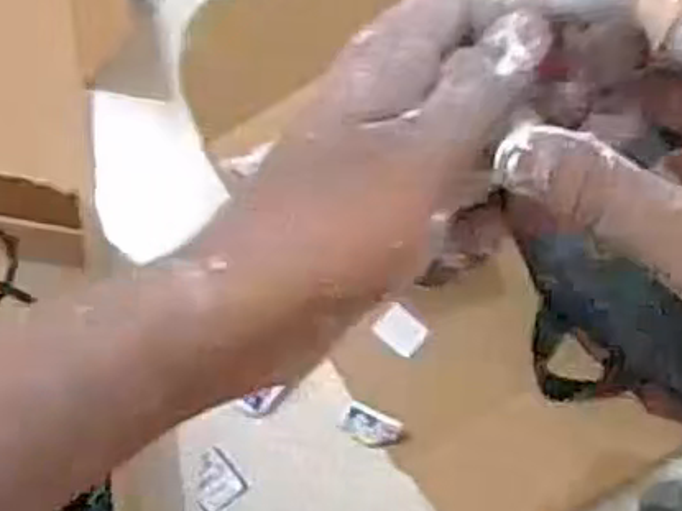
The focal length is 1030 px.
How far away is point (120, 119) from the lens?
77.1 centimetres

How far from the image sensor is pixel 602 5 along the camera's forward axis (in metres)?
0.30

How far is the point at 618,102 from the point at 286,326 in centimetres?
12.9

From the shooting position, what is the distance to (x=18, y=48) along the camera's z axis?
3.003 feet

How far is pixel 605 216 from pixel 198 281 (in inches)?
4.41

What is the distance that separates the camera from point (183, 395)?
0.987 feet

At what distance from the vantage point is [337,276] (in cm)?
29.2

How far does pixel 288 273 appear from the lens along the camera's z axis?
29.0 centimetres

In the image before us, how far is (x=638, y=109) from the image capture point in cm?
33.3

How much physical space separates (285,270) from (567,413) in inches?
18.58

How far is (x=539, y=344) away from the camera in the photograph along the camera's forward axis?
0.69m

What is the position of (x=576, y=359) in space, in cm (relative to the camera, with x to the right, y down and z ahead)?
(15.5, 7.0, 68.8)

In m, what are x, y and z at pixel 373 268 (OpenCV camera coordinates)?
(0.009, 0.004, 0.293)

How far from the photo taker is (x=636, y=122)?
334 mm

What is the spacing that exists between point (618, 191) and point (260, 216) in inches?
3.80

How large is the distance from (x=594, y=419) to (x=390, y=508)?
15.3 cm

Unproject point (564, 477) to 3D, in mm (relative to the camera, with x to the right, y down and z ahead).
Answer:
(156, 157, 718)
